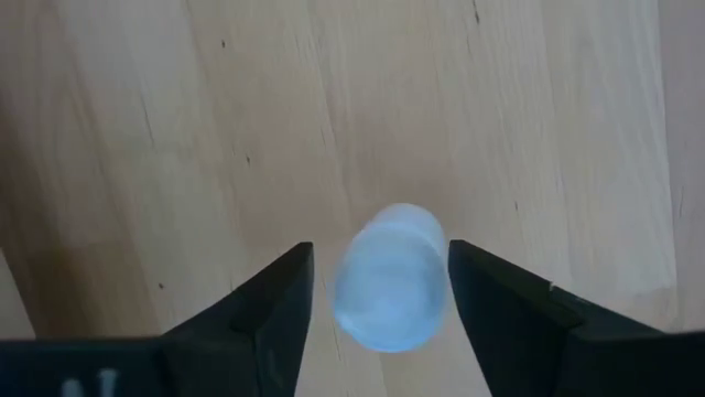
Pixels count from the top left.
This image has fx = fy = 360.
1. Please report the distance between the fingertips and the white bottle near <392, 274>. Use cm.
1.9 cm
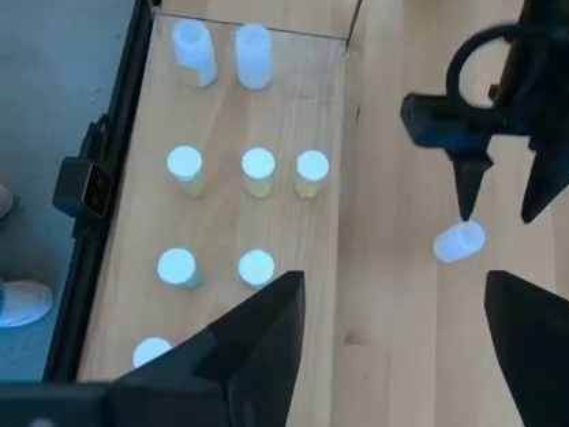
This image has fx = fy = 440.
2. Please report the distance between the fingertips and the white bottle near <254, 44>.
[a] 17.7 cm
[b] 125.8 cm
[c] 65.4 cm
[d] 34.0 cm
[d]
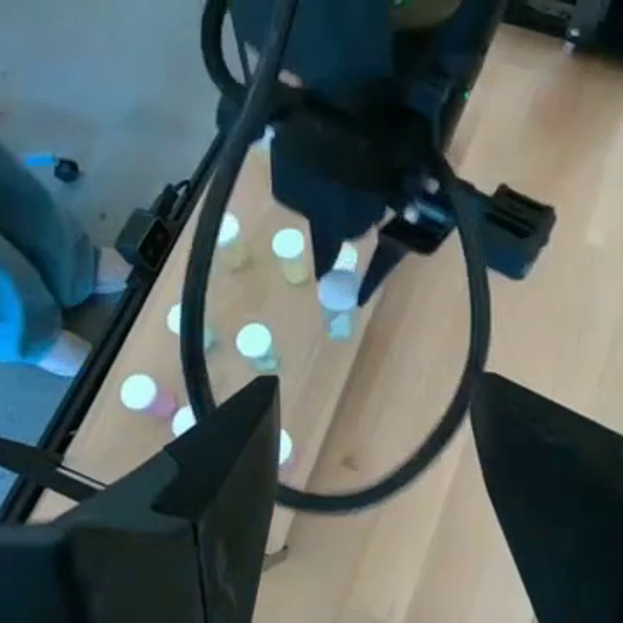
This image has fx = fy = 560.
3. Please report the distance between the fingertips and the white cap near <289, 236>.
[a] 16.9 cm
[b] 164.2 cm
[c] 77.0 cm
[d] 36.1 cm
[d]
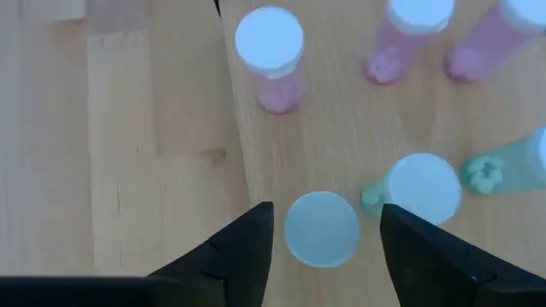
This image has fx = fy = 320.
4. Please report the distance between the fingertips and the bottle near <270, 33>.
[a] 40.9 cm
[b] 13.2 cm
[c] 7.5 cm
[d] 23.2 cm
[c]
